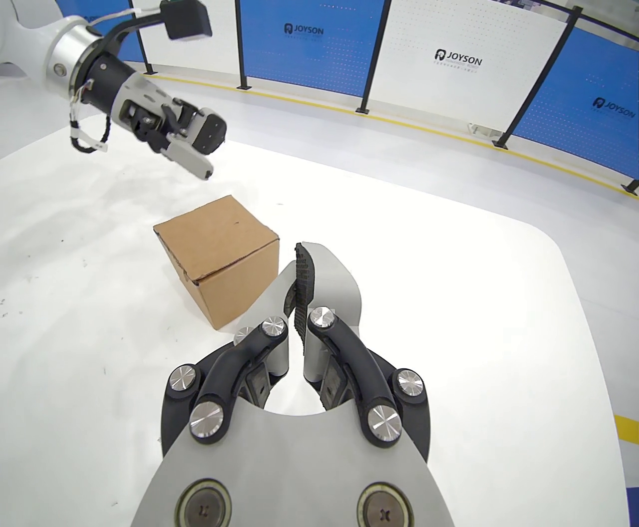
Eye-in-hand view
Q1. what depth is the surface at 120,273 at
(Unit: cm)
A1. 27.7 cm

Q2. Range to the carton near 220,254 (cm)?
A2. 19.6 cm

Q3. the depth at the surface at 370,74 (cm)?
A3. 215.0 cm

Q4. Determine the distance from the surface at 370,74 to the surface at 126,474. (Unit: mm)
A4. 2908 mm

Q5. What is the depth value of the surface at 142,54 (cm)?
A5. 265.1 cm

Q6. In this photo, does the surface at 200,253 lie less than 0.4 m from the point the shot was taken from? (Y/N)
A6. Y

